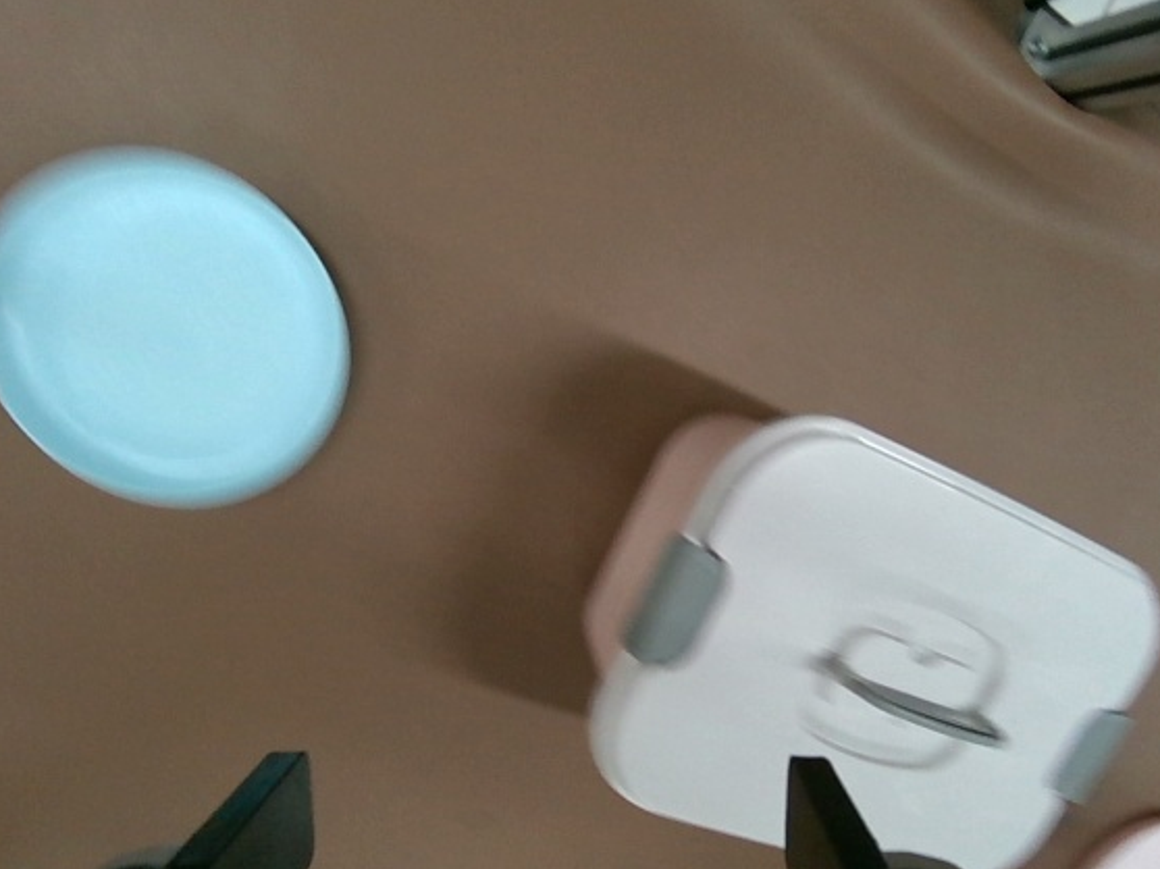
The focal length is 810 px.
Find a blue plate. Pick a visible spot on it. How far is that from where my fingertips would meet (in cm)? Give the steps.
Where the fingertips would meet: pixel (548, 800), depth ≈ 16.4 cm
Blue plate: pixel (156, 329), depth ≈ 44.6 cm
Ahead = object depth - fingertip depth = 44.6 - 16.4 = 28.2 cm
Right of the fingertips ≈ -23.6 cm
Down from the fingertips ≈ -15.5 cm
Distance = √(ahead² + right² + down²) = √(28.2² + (-23.6)² + (-15.5)²) = 39.9 cm
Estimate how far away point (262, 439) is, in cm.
47.3
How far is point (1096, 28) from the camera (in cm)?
51.5
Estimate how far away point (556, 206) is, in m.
0.484
